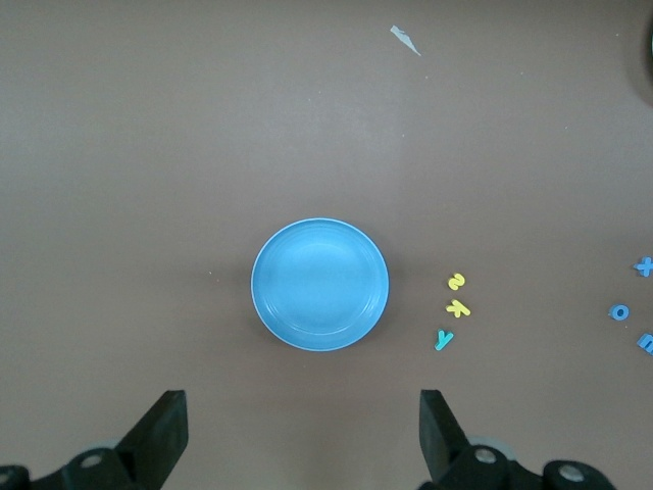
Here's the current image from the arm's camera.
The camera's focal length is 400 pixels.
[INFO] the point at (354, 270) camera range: 585mm
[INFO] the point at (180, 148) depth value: 562mm
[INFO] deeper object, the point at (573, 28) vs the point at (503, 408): the point at (503, 408)
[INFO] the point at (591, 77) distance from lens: 555mm
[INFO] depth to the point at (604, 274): 599mm
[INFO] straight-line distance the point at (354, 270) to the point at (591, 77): 433mm
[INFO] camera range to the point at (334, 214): 580mm
